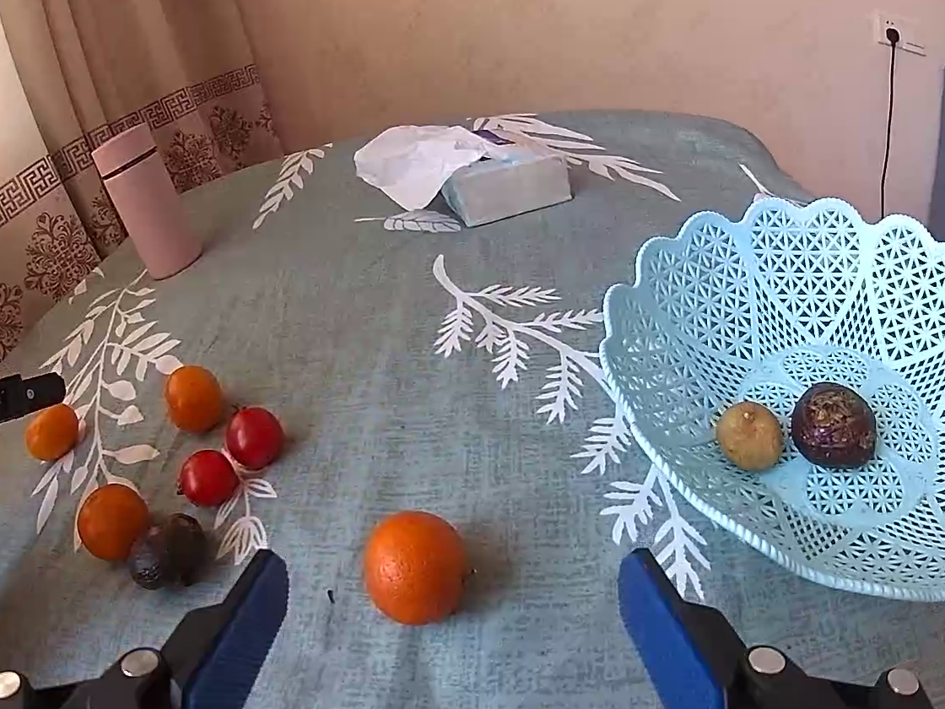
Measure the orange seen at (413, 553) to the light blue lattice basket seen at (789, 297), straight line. Best guess: 22.6 cm.
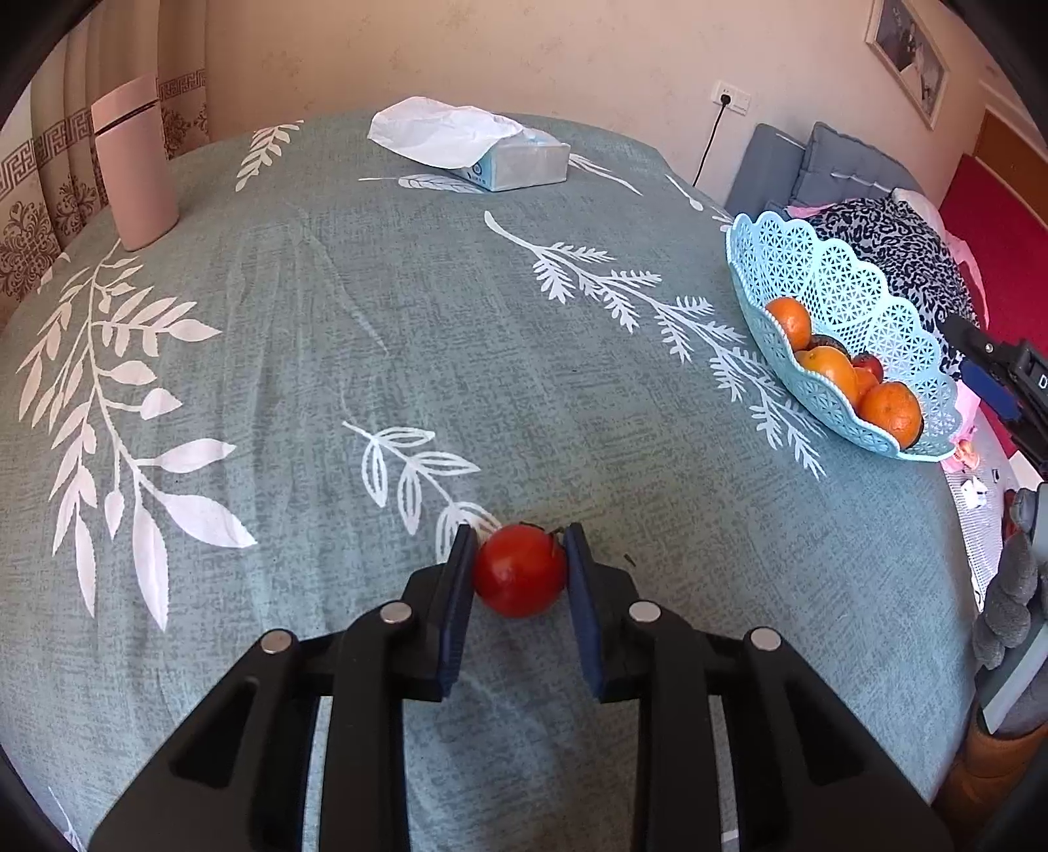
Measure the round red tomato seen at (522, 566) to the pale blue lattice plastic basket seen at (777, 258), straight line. Best guess: 30.7 cm.
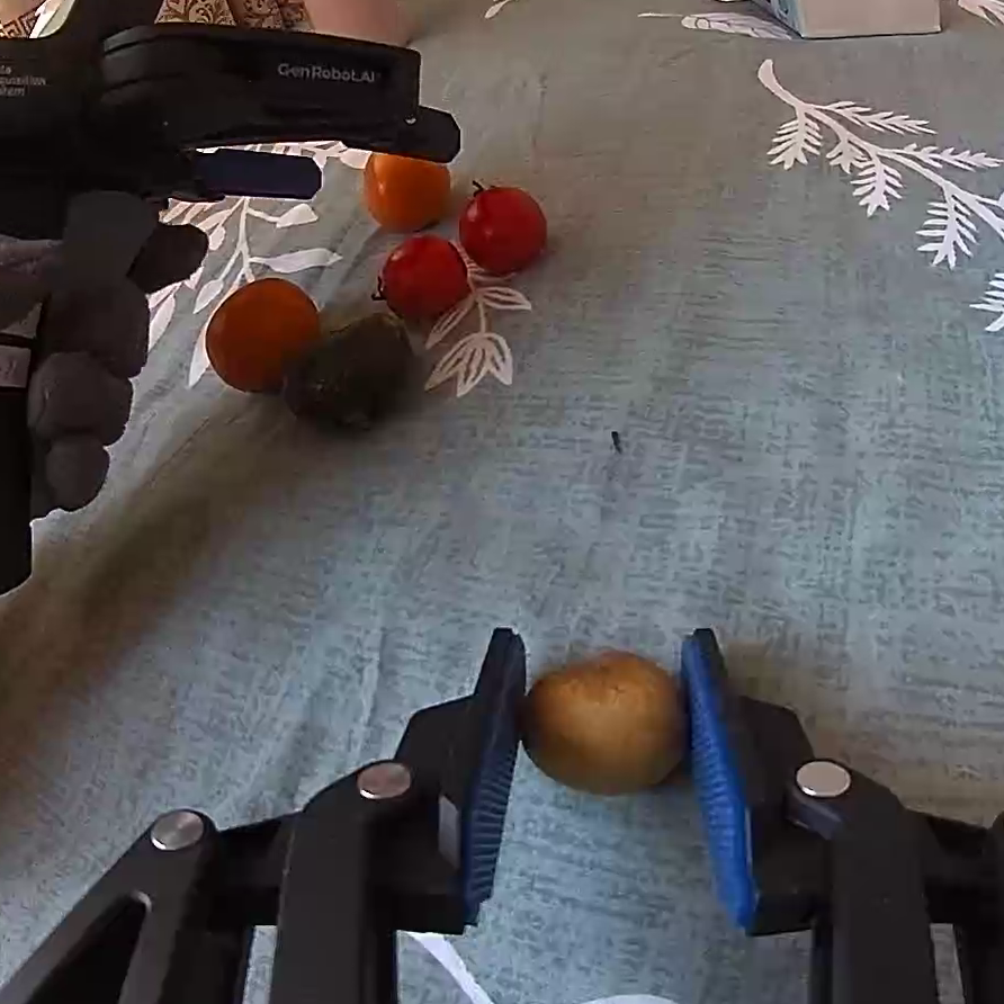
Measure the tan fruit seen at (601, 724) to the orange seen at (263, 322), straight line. Best guess: 16.7 cm.
